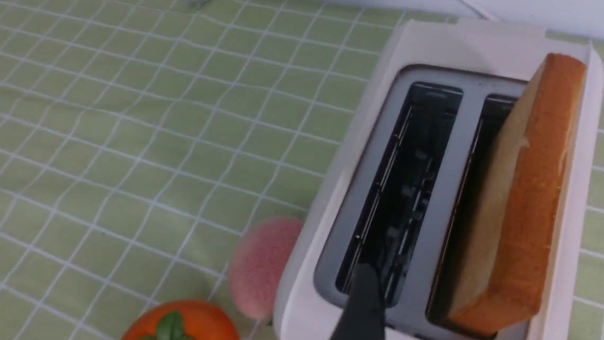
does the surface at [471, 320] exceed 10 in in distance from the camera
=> Nope.
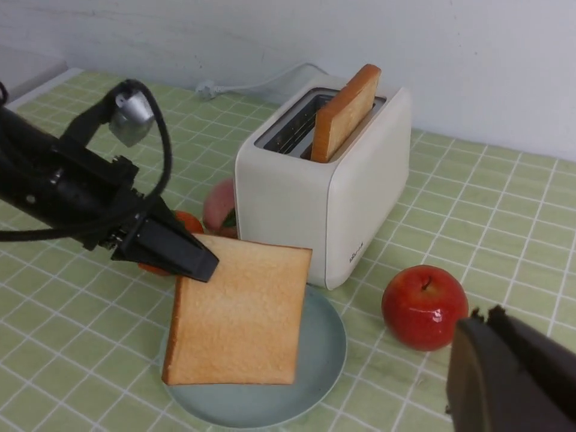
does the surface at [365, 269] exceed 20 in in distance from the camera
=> Yep.
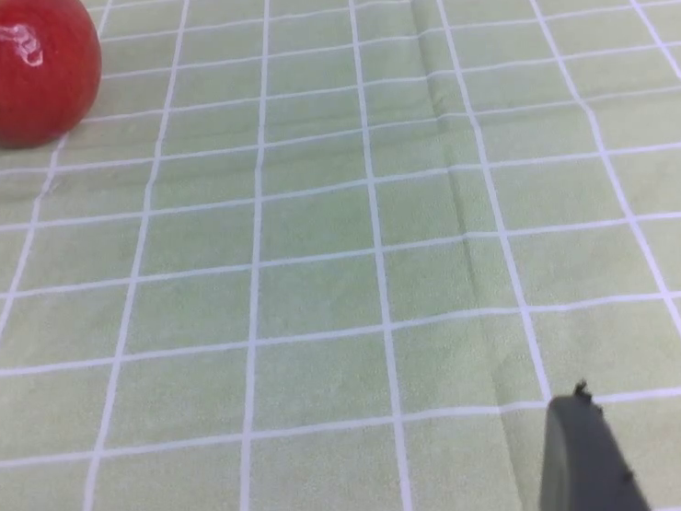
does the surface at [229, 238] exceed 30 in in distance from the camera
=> Nope.
